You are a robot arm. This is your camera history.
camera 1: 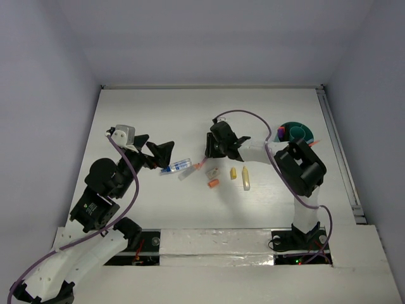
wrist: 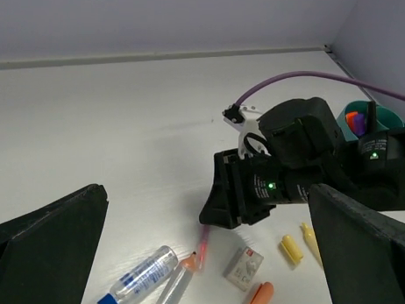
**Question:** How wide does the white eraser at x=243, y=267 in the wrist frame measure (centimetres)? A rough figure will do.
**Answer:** 4 cm

